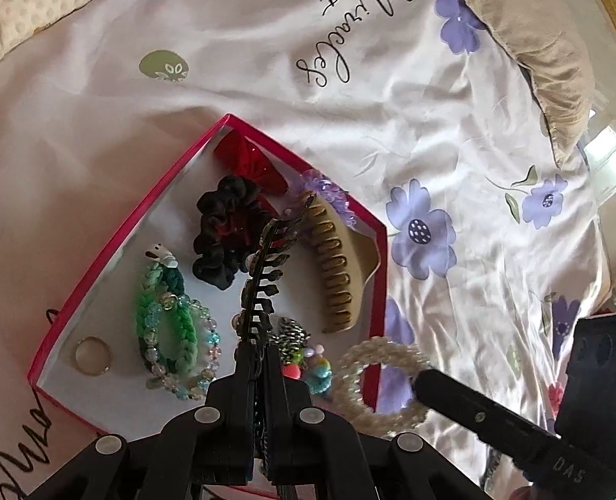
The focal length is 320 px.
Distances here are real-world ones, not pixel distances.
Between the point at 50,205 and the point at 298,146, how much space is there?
262mm

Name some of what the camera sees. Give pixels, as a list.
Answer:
- black hair comb (265, 267)

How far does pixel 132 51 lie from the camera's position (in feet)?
0.881

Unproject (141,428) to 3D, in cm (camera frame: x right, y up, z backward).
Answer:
(-8.8, -9.9, -13.8)

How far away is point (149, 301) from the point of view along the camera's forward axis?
177 mm

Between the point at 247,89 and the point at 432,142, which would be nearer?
the point at 247,89

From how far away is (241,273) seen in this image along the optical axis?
23.6 centimetres

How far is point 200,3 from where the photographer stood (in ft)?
1.045

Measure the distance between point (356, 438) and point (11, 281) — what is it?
19.6 cm

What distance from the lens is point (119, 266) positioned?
175mm

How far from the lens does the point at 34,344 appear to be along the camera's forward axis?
0.398ft

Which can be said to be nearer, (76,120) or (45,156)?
(45,156)

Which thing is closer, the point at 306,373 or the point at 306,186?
the point at 306,373

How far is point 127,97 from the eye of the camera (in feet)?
0.820

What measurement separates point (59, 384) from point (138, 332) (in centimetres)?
5.8

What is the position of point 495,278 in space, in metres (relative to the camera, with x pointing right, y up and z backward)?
(0.365, -0.047, -0.539)

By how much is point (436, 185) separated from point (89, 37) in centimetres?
53.9

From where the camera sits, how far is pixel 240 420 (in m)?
0.074
